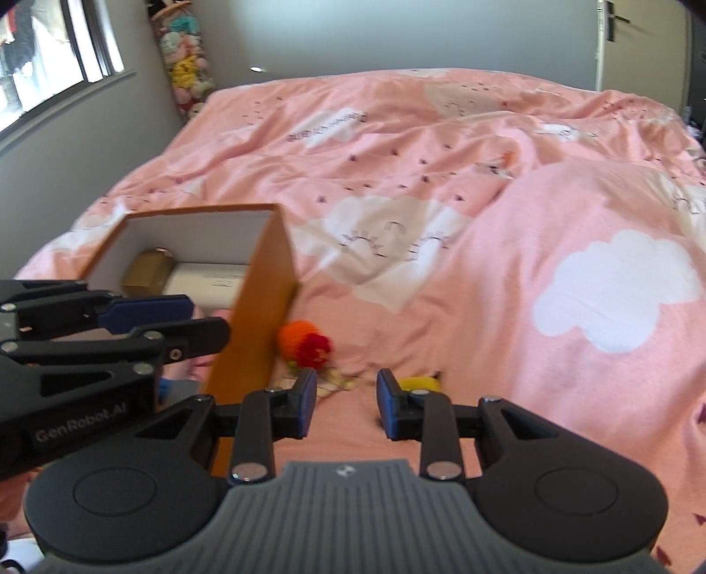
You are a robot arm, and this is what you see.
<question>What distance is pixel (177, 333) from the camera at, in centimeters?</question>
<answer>12.9 cm</answer>
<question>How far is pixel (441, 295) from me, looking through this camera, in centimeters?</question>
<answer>33.2 cm</answer>
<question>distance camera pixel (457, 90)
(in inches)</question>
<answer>26.5 in</answer>
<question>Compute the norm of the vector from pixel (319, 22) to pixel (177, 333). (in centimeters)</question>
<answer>196.5 cm</answer>
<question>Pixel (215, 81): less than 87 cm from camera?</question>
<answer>no</answer>
